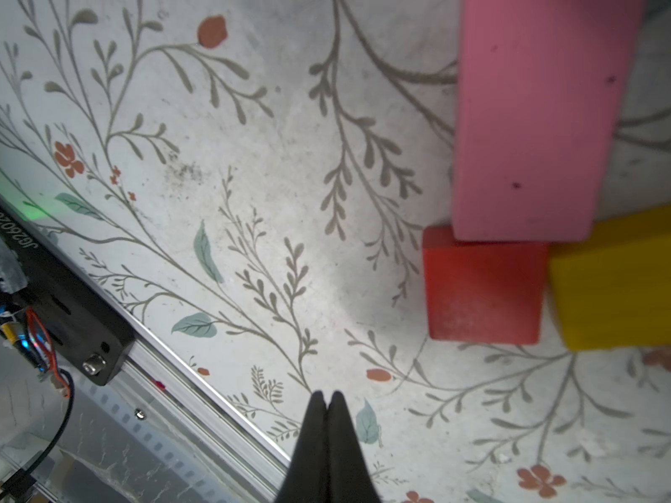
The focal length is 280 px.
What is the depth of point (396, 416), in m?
0.13
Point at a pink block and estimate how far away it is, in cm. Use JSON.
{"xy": [545, 53], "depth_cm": 5.4}
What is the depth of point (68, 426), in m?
0.27
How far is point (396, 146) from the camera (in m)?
0.08
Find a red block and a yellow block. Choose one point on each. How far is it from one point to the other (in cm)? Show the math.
Red block: pixel (486, 280), depth ≈ 7.5 cm
Yellow block: pixel (648, 285), depth ≈ 6.5 cm
Gap in the image plane ≈ 3.2 cm
Depth gap = 7.5 - 6.5 = 1.0 cm
Distance = √(gap in the image plane² + depth gap²) = √(3.2² + 1.0²) = 3.4 cm
